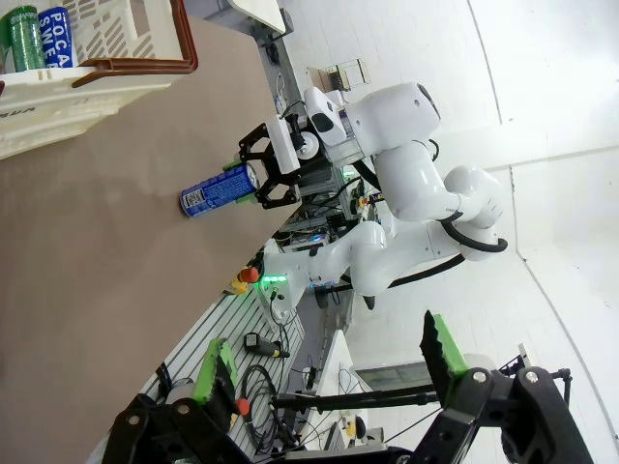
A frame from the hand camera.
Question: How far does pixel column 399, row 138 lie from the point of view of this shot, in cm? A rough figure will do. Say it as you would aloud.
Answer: fifty centimetres

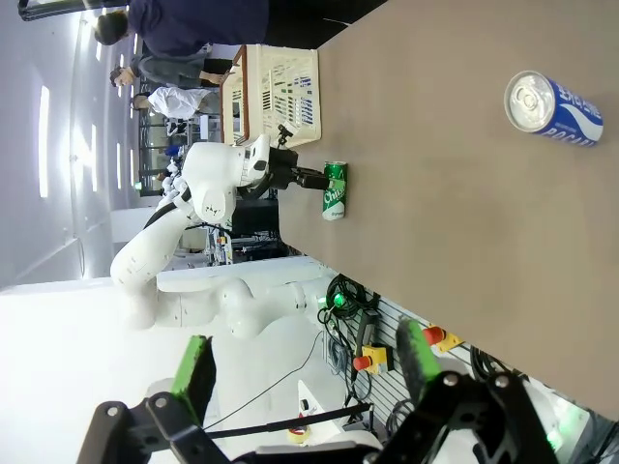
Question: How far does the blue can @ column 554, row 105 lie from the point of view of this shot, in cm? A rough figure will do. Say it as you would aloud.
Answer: twenty-one centimetres

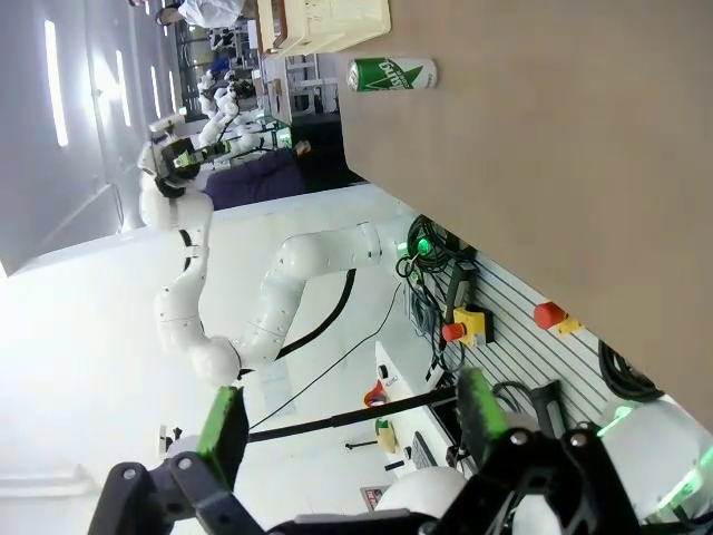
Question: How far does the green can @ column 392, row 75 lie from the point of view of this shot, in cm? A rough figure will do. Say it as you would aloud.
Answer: fifty-three centimetres

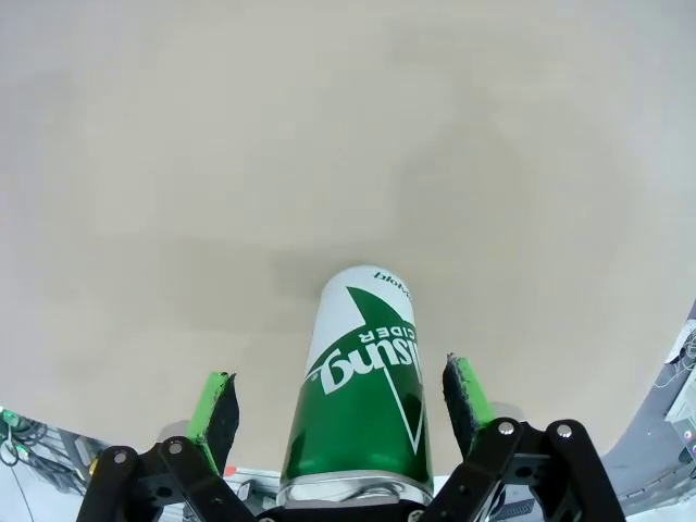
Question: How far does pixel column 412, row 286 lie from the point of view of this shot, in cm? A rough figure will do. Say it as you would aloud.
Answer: twenty-two centimetres

